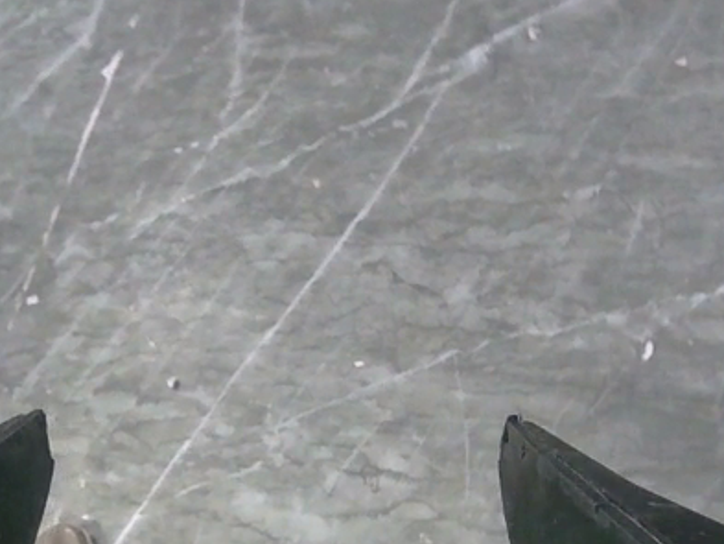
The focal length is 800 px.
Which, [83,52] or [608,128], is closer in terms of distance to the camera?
[608,128]

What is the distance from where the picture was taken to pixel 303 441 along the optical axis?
1.228 feet

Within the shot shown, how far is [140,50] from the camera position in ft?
1.691

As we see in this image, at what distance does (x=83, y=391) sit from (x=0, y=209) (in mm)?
148

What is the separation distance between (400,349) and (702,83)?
0.195m

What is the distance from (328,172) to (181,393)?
14.2 centimetres

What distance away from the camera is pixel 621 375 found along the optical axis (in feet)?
1.161

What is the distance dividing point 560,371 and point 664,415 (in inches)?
1.80

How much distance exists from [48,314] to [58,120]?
13.8 centimetres

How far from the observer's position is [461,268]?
1.293 feet

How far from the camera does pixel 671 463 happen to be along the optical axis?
1.093ft

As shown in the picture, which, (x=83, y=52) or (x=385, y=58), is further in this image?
(x=83, y=52)

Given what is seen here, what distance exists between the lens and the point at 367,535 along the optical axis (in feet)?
1.143

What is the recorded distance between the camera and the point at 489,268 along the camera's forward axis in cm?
39.1

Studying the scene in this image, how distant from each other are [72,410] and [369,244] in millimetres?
180

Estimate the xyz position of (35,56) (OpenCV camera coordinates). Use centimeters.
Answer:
(-22.2, -14.6, 53.9)

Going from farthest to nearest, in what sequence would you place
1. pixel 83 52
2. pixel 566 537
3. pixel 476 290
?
pixel 83 52 > pixel 476 290 > pixel 566 537

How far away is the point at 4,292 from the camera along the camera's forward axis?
1.504 feet

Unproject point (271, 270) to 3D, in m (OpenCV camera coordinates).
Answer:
(-0.048, -0.001, 0.420)

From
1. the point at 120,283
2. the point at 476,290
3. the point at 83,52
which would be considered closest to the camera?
the point at 476,290

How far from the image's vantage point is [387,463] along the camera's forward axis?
0.360m

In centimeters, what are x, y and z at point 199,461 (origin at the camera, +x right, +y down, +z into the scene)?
(-8.0, 9.3, 38.2)
